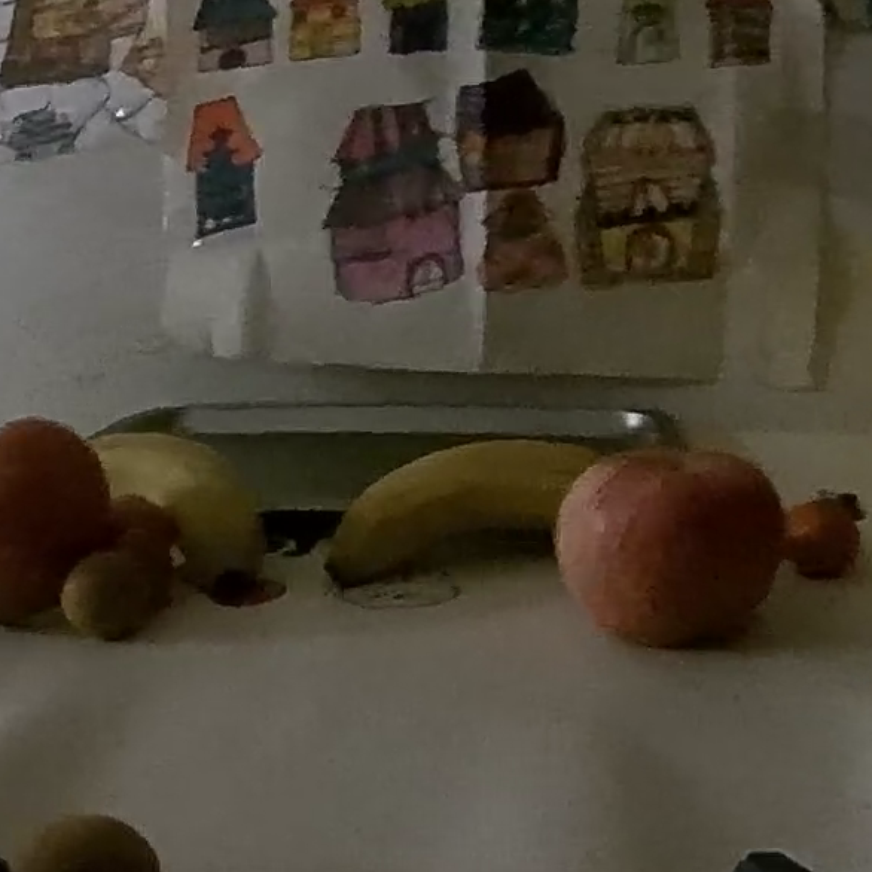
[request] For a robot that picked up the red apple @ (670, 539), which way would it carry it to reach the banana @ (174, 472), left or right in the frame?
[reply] Left
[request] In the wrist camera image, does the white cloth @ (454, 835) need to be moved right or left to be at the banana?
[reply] Left
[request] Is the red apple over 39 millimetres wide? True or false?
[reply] True
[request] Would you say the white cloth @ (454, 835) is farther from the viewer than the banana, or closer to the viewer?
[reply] Closer
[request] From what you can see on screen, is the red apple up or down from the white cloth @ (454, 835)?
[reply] Up
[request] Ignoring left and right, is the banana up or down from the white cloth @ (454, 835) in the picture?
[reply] Up
